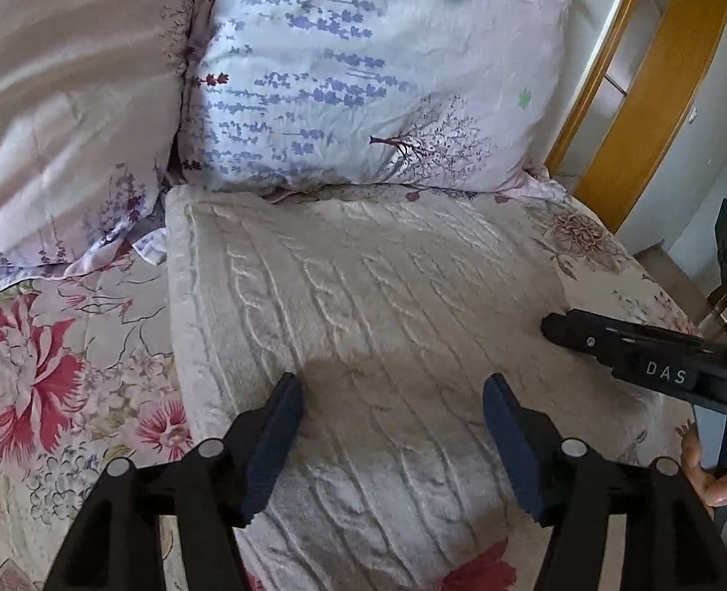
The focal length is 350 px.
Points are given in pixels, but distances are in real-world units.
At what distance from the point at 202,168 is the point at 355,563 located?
25.7 centimetres

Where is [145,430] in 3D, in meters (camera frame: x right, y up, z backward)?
(-0.104, -0.062, -0.130)

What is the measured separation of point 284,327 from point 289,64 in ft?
0.606

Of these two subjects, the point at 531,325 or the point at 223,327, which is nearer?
the point at 223,327

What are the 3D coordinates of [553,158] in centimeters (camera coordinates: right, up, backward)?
(39.4, 29.2, -60.5)

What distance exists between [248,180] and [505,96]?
0.248 m

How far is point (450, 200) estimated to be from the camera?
346 mm

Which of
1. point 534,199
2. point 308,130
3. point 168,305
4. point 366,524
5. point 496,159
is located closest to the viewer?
point 366,524

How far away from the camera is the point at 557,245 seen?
34.9 centimetres

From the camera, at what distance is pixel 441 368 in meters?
0.147

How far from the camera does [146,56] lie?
0.488 ft

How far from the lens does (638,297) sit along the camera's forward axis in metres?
0.328

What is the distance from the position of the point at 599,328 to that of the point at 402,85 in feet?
0.728

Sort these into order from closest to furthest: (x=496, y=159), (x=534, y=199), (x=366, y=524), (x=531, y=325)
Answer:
(x=366, y=524) → (x=531, y=325) → (x=496, y=159) → (x=534, y=199)

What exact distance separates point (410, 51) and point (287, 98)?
0.101 meters

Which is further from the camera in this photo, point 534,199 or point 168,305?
point 534,199

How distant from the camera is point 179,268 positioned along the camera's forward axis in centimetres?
15.2

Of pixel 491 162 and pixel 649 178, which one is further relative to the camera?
pixel 649 178

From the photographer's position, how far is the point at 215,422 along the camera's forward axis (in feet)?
0.348

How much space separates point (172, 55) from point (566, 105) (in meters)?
0.660

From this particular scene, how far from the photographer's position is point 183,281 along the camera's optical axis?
14.5 centimetres

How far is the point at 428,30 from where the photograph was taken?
208 millimetres

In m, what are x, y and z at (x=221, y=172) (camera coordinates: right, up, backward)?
(-0.107, 0.090, -0.230)
